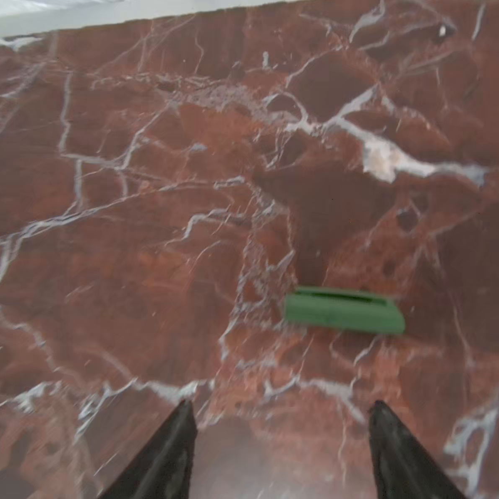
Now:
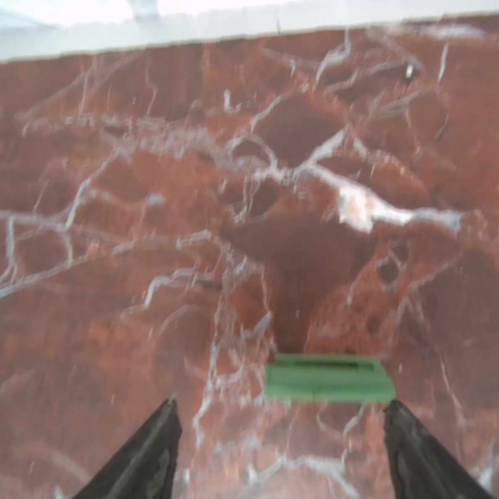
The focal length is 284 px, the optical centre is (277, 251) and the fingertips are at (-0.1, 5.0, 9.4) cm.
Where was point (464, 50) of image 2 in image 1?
out of view
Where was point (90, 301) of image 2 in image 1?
[139, 231]
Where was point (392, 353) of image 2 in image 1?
[405, 295]
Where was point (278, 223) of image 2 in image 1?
[305, 172]
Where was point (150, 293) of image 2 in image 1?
[189, 227]
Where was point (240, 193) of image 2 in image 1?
[272, 143]
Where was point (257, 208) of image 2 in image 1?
[286, 158]
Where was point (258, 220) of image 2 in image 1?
[287, 168]
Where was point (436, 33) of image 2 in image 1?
out of view
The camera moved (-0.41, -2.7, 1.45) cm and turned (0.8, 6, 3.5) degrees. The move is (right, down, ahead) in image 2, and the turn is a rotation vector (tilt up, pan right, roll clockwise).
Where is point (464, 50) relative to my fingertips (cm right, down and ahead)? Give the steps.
Same point in image 1: out of view, so can't triangulate
Estimated depth ≈ 16.2 cm
Right of the camera ≈ 10.7 cm
Down from the camera ≈ -10.8 cm
Offset = (right, down, depth) - fingertips = (10.7, -10.8, 16.2) - (-0.1, 5.0, 9.4) = (10.8, -15.8, 6.8) cm
Is that point where the fingertips would close? no
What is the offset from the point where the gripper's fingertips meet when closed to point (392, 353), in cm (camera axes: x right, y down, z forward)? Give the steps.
Same point in image 1: (405, 295)
Lens distortion: small
Without the rotation = (405, 295) rotated by (-0.8, -6, -3.5) degrees = (373, 290)
Shift in y = 290 - 353 = -63 px
Pixels from centre = 290 - 251 = 39 px
Depth = (focal length · move down - pixels from centre · move ahead) / shift = (284 · (-2.7) - 39 · 1.45) / (-63) = (-766.8 - 56.55) / (-63) = -823.35 / (-63) = 13.1 cm
Right of the camera ≈ 5.3 cm
Down from the camera ≈ 4.5 cm
Offset = (right, down, depth) - fingertips = (5.3, 4.5, 13.1) - (-0.1, 5.0, 9.4) = (5.4, -0.5, 3.7) cm
Is that point where the fingertips would close? no
